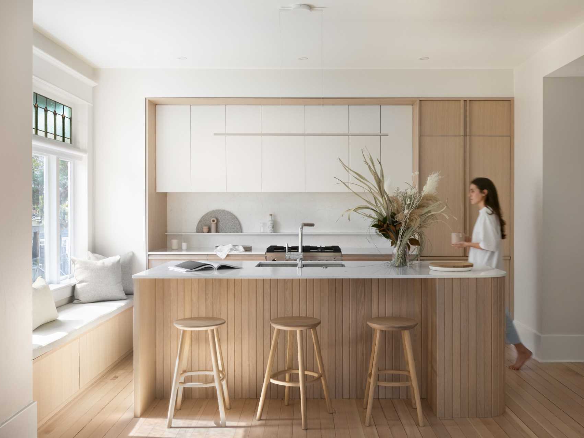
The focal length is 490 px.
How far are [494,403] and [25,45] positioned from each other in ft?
11.5

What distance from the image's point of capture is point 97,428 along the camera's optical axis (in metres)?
2.95

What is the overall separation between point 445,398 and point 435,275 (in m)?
0.78

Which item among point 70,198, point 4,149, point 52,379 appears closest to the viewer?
point 4,149

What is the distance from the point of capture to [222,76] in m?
5.03

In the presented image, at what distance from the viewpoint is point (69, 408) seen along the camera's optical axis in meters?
3.28

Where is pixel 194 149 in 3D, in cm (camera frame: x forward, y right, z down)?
(528, -104, -75)

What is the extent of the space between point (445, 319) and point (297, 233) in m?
2.87

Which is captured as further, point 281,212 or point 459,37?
point 281,212

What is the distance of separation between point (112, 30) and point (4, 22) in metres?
1.55

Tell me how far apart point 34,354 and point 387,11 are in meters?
3.29

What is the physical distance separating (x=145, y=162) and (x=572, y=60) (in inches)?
156

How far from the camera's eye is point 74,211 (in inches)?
192

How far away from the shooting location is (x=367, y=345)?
337cm

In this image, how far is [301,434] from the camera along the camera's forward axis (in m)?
2.86

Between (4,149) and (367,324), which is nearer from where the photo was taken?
(4,149)

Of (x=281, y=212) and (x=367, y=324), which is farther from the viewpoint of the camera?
(x=281, y=212)

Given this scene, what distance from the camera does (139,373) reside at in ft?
10.3

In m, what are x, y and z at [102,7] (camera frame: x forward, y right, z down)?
(3.50, -1.35, -1.51)

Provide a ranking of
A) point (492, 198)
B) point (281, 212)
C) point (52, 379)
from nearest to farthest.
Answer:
point (52, 379), point (492, 198), point (281, 212)

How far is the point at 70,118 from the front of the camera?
4.81m

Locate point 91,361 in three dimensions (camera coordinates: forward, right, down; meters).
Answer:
(3.73, -1.52, 1.08)

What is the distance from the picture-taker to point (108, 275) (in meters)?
4.49
